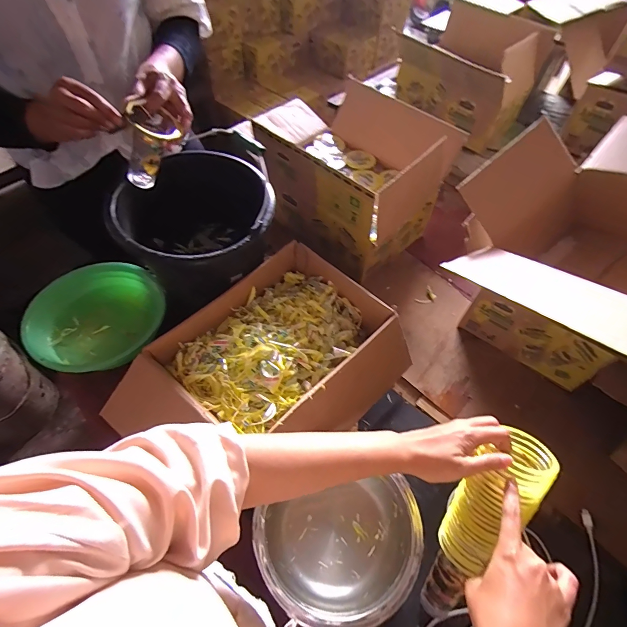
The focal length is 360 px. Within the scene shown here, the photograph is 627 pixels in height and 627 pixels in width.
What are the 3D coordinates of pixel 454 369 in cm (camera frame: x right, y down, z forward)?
(27.8, 11.3, 69.3)

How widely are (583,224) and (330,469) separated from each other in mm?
684

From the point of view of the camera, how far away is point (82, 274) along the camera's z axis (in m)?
0.685

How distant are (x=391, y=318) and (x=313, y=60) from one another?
1693 mm

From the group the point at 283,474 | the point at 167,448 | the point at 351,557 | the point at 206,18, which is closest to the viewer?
the point at 167,448

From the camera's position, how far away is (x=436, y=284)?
82.4cm

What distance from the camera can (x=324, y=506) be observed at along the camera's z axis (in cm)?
53.6

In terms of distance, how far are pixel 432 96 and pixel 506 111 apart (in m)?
0.213

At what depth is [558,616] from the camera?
271 millimetres

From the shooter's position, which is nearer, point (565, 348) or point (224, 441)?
point (224, 441)

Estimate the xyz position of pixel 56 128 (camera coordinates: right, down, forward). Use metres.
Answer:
(-0.397, -0.283, 0.566)

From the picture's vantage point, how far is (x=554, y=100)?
131.2cm

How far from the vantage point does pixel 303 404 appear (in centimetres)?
51.8

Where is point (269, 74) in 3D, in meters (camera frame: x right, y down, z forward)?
(-0.203, -1.090, 1.689)

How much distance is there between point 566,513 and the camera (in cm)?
54.7

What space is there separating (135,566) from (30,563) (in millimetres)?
70

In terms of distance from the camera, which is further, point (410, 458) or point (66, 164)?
point (66, 164)

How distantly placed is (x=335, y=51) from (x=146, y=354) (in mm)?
1820

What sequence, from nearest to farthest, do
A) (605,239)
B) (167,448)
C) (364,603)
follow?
1. (167,448)
2. (364,603)
3. (605,239)

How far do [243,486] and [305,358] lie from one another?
0.313 m

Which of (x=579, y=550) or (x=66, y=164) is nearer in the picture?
(x=579, y=550)

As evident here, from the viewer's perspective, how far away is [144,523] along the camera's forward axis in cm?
22.1

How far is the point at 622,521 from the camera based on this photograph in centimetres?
58.3
